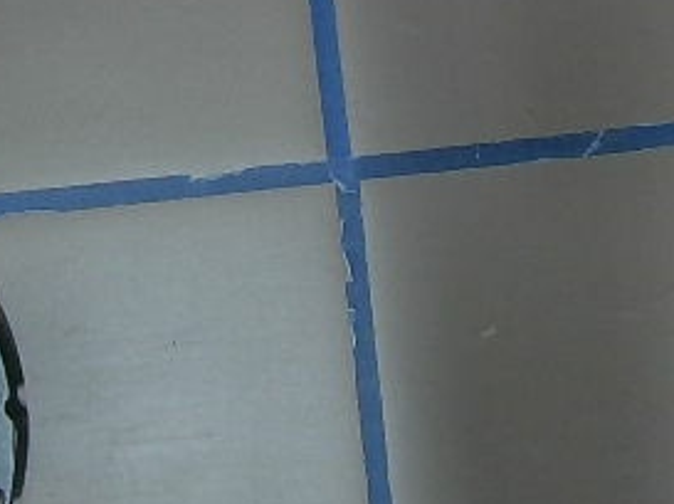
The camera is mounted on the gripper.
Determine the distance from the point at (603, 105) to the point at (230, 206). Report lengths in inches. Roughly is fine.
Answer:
Roughly 6 inches in a straight line.
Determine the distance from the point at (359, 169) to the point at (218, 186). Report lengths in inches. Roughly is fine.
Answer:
Roughly 2 inches in a straight line.
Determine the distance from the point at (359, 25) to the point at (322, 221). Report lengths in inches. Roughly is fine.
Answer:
Roughly 3 inches in a straight line.
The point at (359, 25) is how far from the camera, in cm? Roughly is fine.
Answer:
Depth: 46 centimeters.
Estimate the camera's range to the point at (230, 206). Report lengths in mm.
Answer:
Roughly 473 millimeters.
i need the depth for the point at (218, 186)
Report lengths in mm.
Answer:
Close to 473 millimeters.
